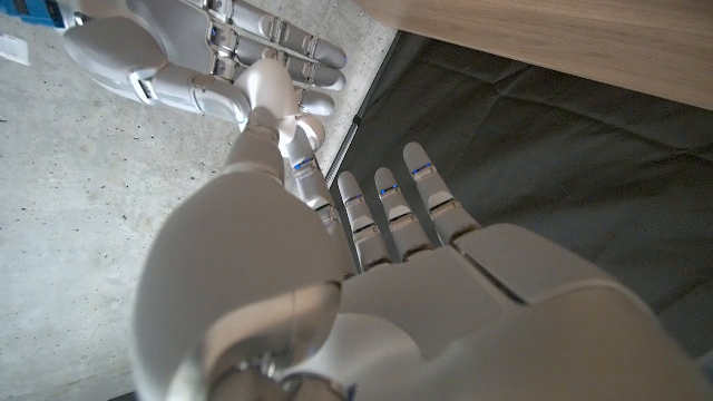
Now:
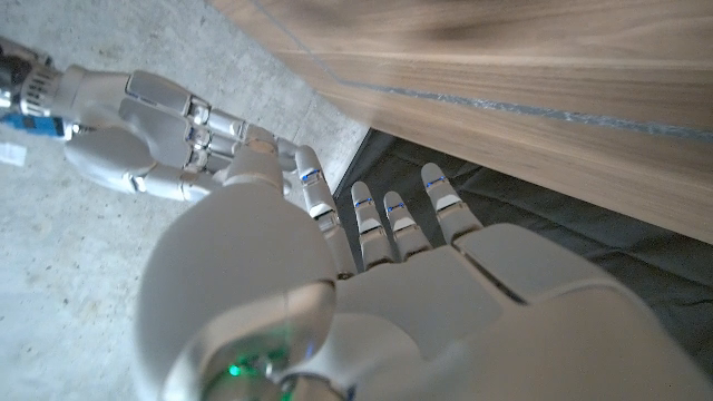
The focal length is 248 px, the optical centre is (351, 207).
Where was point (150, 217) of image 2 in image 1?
[181, 139]
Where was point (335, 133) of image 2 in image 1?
[358, 40]
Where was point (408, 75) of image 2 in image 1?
out of view
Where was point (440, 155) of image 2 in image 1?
[482, 55]
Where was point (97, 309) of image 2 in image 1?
[151, 224]
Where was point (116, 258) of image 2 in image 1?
[158, 179]
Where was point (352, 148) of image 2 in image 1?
[376, 60]
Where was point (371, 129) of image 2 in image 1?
[399, 32]
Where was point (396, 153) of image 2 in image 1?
[428, 59]
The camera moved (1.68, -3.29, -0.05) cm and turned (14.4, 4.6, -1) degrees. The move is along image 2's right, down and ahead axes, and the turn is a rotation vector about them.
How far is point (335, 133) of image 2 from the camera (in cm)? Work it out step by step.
In image 1: (358, 40)
Lens distortion: small, but non-square pixels can throw off triangulation
Depth ≈ 85.9 cm
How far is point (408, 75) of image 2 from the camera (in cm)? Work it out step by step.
In image 1: out of view, so can't triangulate
Depth ≈ 34.9 cm
